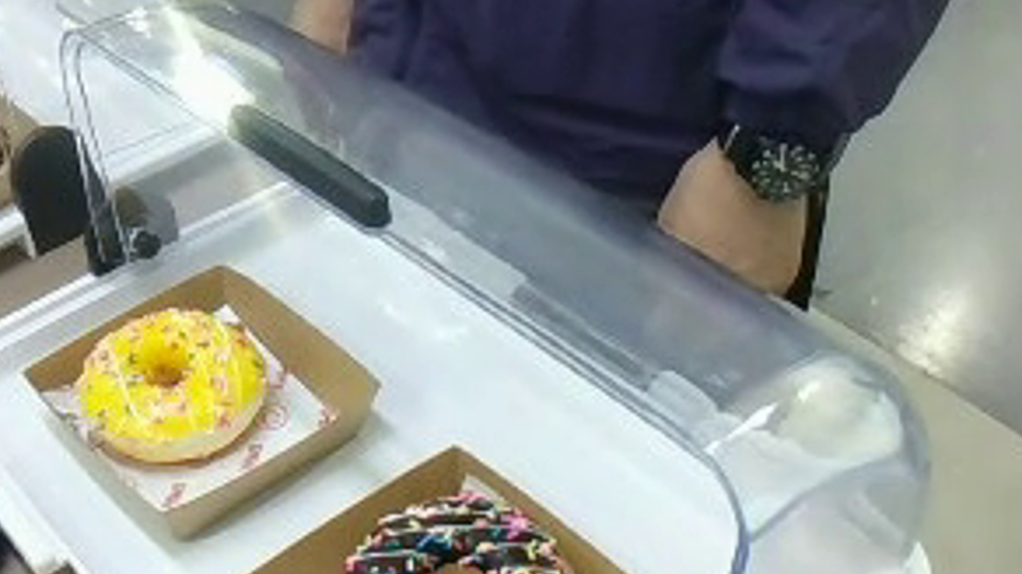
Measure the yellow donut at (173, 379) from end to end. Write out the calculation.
Real size ≈ 9.3 cm
Edge pixels: (78, 386), (264, 386)
Apparent size = 264 - 78 = 186 px
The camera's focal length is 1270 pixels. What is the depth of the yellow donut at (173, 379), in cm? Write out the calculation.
Depth = focal length · real size / apparent size = 1270 · 9.3 / 186 = 63.5 cm
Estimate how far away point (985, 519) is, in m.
1.532
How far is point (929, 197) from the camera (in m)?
2.017
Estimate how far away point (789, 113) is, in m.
0.638
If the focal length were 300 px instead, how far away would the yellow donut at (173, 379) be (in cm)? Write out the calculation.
Depth = focal length · real size / apparent size = 300 · 9.3 / 186 = 15.0 cm
